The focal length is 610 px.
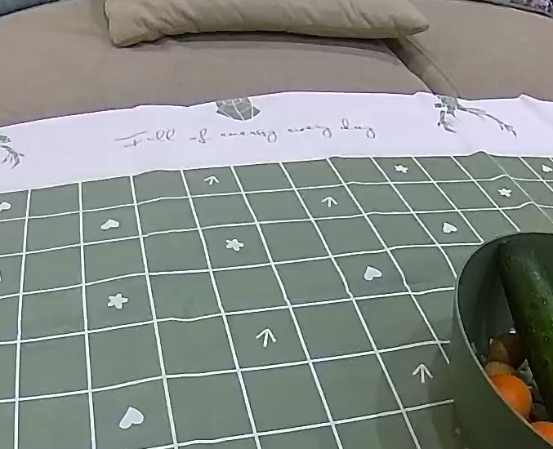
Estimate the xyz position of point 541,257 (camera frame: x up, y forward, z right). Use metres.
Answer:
(-0.015, 0.393, 0.183)

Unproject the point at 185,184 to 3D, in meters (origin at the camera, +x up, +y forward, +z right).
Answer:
(0.038, 0.552, -0.081)

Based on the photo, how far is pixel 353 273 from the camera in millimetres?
463

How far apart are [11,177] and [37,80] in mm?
242

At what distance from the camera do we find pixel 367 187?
56.8cm

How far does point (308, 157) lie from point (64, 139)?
0.831 ft

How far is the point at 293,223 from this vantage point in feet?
1.675

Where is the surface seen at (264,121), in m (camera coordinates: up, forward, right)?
(0.114, 0.664, -0.011)

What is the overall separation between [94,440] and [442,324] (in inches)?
10.03

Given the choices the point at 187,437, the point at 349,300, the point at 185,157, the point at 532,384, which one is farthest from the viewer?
the point at 185,157

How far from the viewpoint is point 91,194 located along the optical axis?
1.745 feet

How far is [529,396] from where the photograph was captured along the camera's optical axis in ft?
1.094

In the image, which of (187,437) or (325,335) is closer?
(187,437)

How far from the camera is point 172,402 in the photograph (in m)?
0.354

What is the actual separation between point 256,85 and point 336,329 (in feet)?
1.361

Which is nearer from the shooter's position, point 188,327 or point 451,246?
point 188,327

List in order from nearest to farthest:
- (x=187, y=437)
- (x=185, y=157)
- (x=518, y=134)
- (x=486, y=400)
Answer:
(x=486, y=400)
(x=187, y=437)
(x=185, y=157)
(x=518, y=134)

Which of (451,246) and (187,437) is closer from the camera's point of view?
(187,437)

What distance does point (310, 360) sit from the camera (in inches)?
15.43

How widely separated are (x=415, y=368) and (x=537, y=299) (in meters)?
0.096

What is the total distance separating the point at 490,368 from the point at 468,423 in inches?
2.49

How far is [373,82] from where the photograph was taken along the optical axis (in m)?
0.790

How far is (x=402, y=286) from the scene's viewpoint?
457mm
